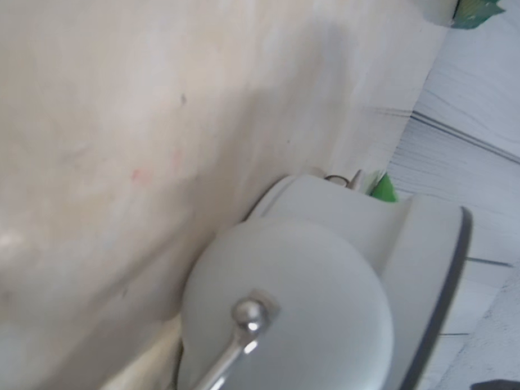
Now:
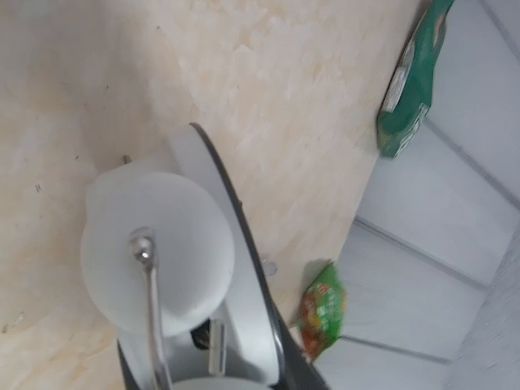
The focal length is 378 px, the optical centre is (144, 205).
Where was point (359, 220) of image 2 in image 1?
[417, 118]
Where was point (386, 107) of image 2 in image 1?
out of view
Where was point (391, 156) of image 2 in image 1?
[468, 31]
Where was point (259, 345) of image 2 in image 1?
moved
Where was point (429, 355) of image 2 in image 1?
[487, 257]
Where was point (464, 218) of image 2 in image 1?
out of view
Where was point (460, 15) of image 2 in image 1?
out of view
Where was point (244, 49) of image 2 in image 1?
out of view
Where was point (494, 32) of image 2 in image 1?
out of view
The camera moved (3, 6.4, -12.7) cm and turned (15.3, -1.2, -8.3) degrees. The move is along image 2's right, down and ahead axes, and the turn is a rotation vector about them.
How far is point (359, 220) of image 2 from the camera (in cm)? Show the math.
In image 1: (417, 118)
Lens distortion: small
Corrected for the turn = (417, 118) rotated by (-15.3, 1.2, 8.3) degrees = (428, 260)
Shift in x = 428 - 359 = 69 px
Pixels from centre = 428 - 144 = 284 px
Depth = (focal length * move right - pixels from centre * move ahead) / shift = (378 * 3 - 284 * (-12.7)) / 69 = (1134 - (-3606.8)) / 69 = 4740.8 / 69 = 68.7 cm
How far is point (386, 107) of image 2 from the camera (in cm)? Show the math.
In image 1: out of view, so can't triangulate
Depth ~ 55.6 cm
